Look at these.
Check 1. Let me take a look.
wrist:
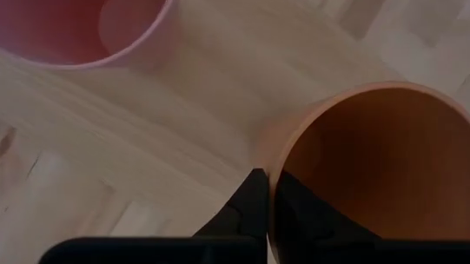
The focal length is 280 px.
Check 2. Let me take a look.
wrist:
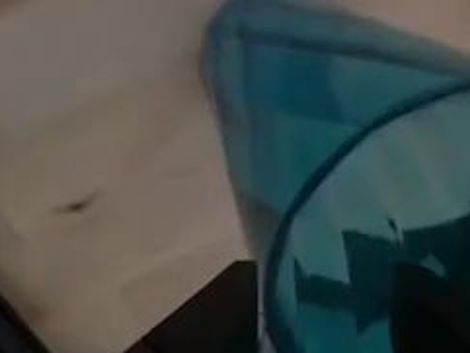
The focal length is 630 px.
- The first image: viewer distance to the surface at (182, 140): 21.4 cm.
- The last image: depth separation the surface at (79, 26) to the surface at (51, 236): 4.8 cm.
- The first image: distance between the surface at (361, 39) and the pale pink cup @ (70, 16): 23.0 cm.
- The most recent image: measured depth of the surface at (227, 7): 27.1 cm.
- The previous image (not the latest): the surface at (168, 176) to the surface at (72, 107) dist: 8.4 cm.
